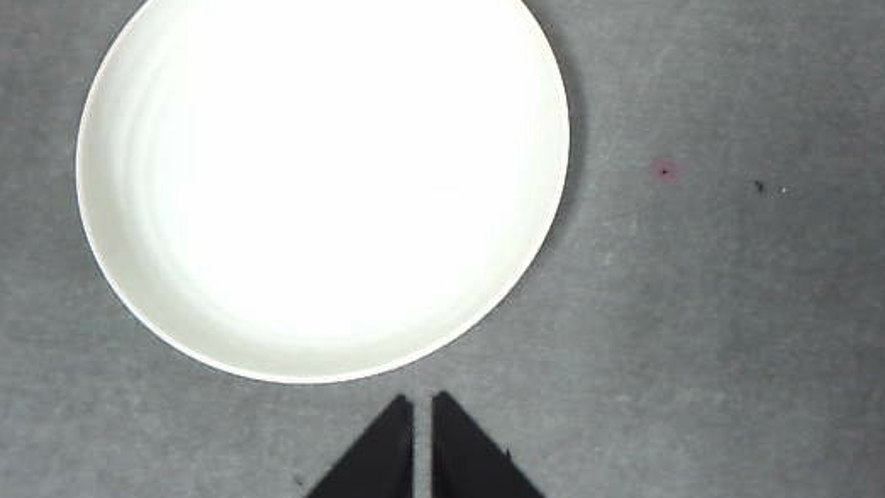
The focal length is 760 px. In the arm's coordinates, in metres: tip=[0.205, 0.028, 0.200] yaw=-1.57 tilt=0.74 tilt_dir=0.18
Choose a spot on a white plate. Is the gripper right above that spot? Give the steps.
White plate: at (324, 136)
Spot straight below the gripper: (490, 476)
Error right in the image ~ -0.070 m
Error up in the image ~ 0.141 m
Image right, in the arm's axes = (cos(yaw), sin(yaw)) = (cos(-1.57), sin(-1.57)) = (0.001, -1.000)
Image up, in the arm's axes = (-sin(yaw), cos(yaw)) = (1.000, 0.001)
Move = error right * image right + error up * image up = -0.070 * (0.001, -1.000) + 0.141 * (1.000, 0.001) = (0.141, 0.070) m
New position = tip + move = (0.205, 0.028) + (0.141, 0.070) = (0.346, 0.098) m
Distance to move = sqrt(0.141**2 + 0.070**2) = 0.157 m
Lined up (within 0.02 m)? 0.157 >= 0.02, so no
